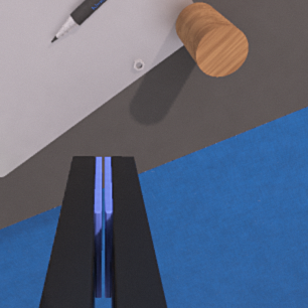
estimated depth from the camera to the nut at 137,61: 375 millimeters
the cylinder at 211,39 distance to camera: 297 millimeters
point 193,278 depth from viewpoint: 1847 millimeters
